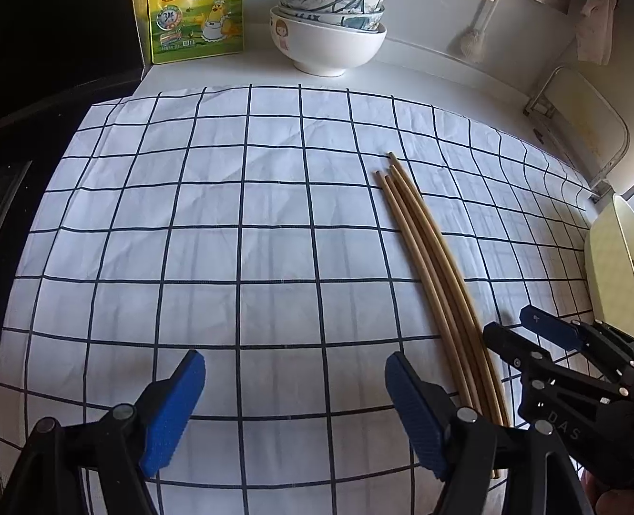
<question>What's the range from the camera to pixel x=232, y=55? Tell me briefly.</question>
<answer>Close to 0.314 m.</answer>
<question>So which is further, pixel x=510, y=301 or pixel x=321, y=351? Answer in a sentence.</question>
<answer>Pixel x=510, y=301 is the more distant one.</answer>
<question>What's the camera depth reading for pixel x=286, y=342? Tell me briefly.</question>
<answer>0.156 m from the camera.</answer>
<question>depth from camera for pixel x=403, y=230
Tell me briefly.</question>
<answer>Roughly 0.204 m from the viewpoint.</answer>
<question>Quick one: depth of pixel x=230, y=336? Answer in a sentence.</question>
<answer>I'd estimate 0.152 m.</answer>
<question>What's the distance from my viewpoint to pixel x=534, y=235? Tell me briefly.</question>
<answer>0.249 m, roughly.</answer>
